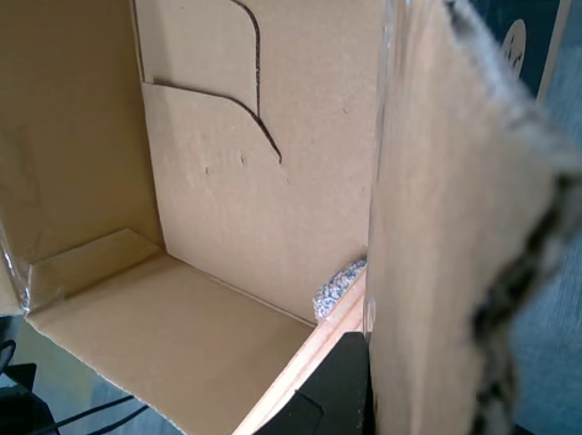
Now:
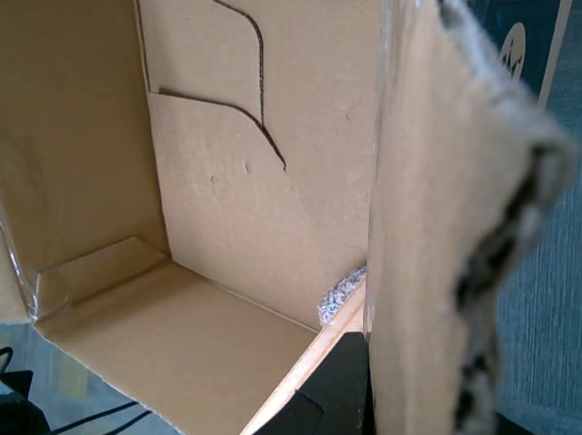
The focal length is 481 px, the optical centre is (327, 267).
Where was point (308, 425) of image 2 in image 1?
on the gripper
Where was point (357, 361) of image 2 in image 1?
on the gripper
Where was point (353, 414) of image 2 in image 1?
on the gripper
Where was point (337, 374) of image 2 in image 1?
on the gripper
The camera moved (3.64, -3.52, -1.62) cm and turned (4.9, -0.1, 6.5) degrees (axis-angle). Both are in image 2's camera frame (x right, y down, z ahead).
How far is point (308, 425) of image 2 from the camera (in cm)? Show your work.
Match in image 1: it moves with the camera, so can't triangulate
Depth ≈ 6.4 cm
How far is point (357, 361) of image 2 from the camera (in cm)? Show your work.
Match in image 1: it moves with the camera, so can't triangulate
Depth ≈ 8.8 cm
